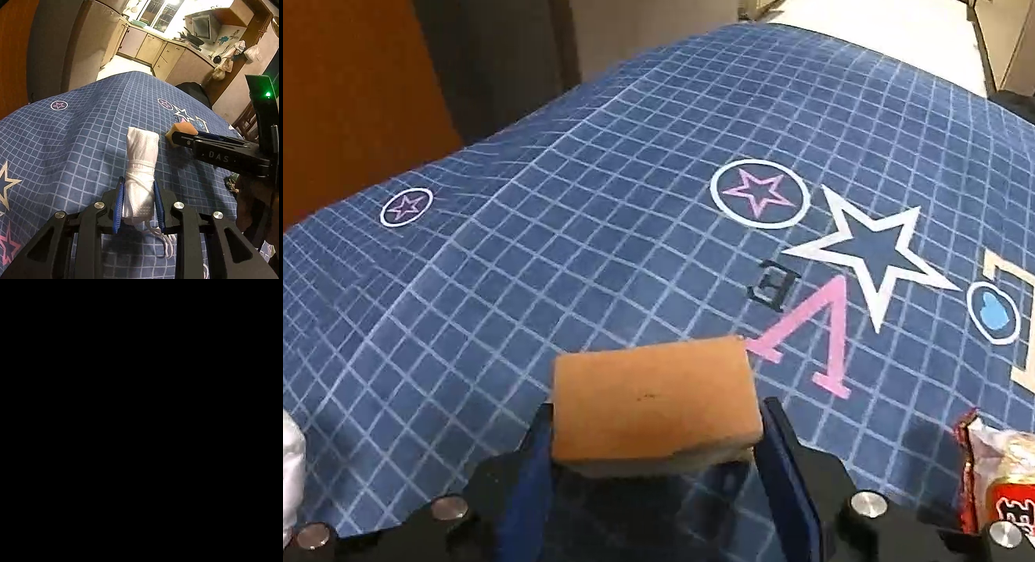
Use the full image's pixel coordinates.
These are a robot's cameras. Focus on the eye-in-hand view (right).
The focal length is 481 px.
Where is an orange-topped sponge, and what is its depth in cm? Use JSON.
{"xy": [651, 401], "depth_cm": 9.7}
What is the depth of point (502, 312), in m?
0.15
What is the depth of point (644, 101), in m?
0.22
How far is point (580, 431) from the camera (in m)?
0.09
